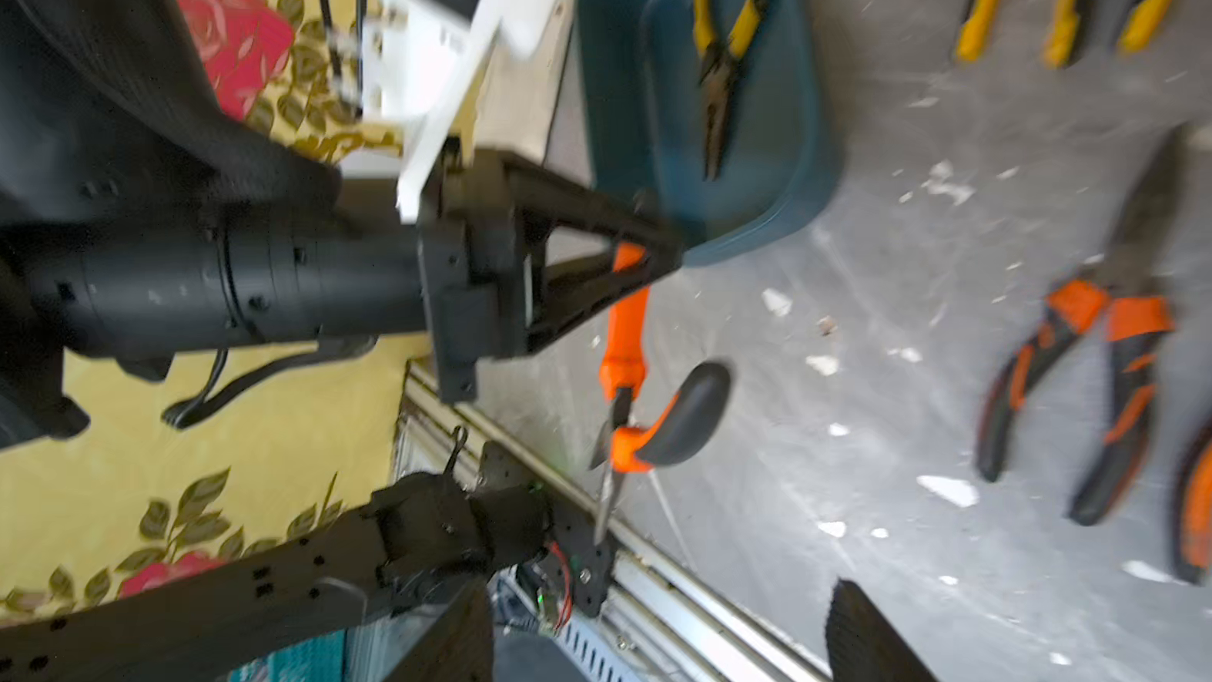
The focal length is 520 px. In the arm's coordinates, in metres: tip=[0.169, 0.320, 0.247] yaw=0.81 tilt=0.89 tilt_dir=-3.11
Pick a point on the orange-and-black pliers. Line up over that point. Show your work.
Orange-and-black pliers: pixel (1118, 289)
Going straight down, the gripper lands at: (953, 459)
Error right in the picture: about 0.070 m
Error up in the picture: about 0.077 m
Picture right, in the arm's axes = (cos(yaw), sin(yaw)) = (cos(0.81), sin(0.81)) = (0.689, 0.724)
Picture up, in the arm's axes = (-sin(yaw), cos(yaw)) = (-0.724, 0.689)
Move = error right * picture right + error up * picture up = 0.070 * (0.689, 0.724) + 0.077 * (-0.724, 0.689) = (-0.008, 0.104) m
Target = tip + move = (0.169, 0.320) + (-0.008, 0.104) = (0.161, 0.424) m
Length of the move = sqrt((-0.008)^2 + 0.104^2) = 0.104 m
Lined up already (within 0.02 m)? 0.104 >= 0.02, so no
